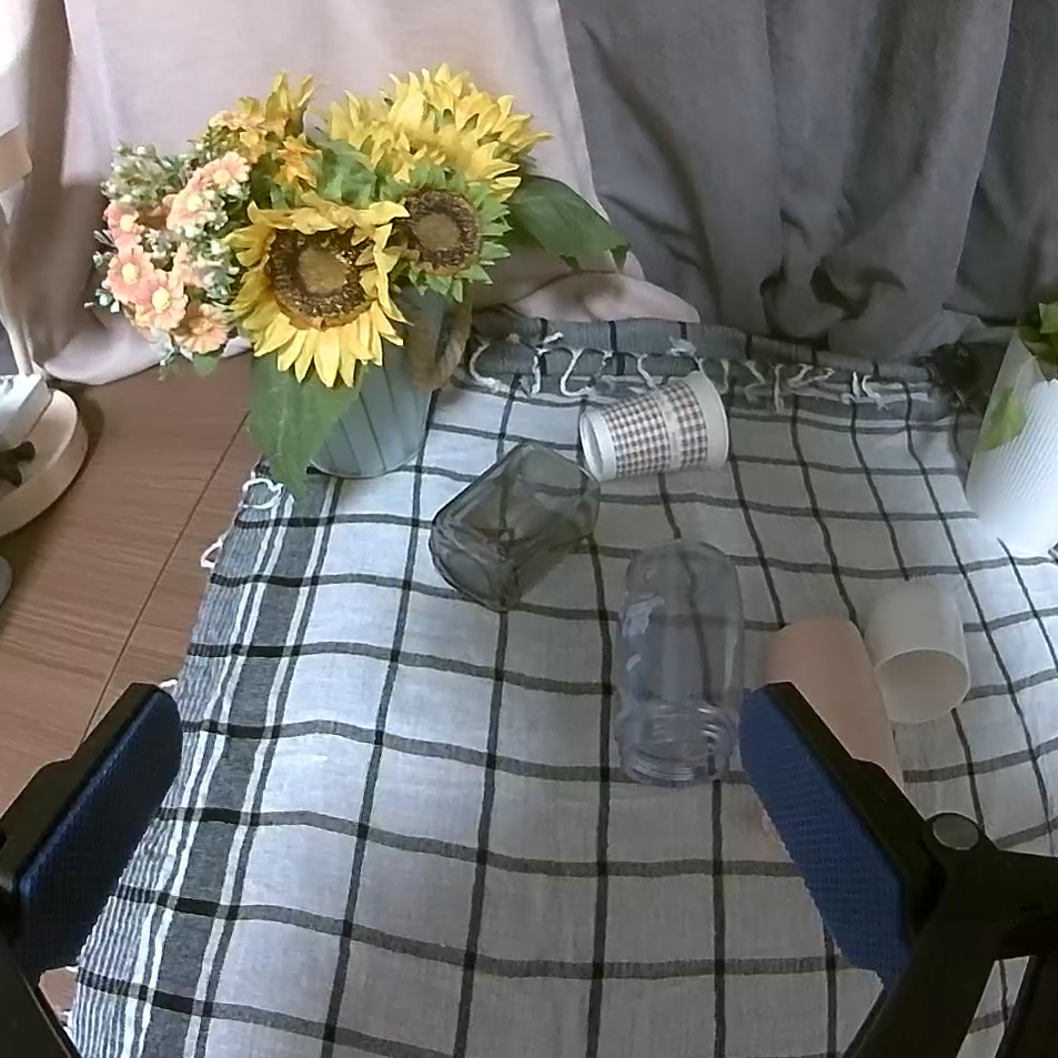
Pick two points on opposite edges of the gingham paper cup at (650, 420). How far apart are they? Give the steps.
Physical span ≈ 5.7 cm
Opposite edges: (644, 392), (663, 472)
Span in the image = sqrt((663 - 644)^2 + (472 - 392)^2) = 82 px
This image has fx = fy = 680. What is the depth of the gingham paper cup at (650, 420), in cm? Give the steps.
Depth = focal length * physical span / span in the image = 680 * 5.7 / 82 = 47.3 cm
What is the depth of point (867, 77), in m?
0.365
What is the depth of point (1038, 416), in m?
0.356
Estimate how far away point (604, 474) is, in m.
0.468
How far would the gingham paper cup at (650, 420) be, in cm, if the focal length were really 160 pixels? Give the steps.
Depth = focal length * physical span / span in the image = 160 * 5.7 / 82 = 11.1 cm
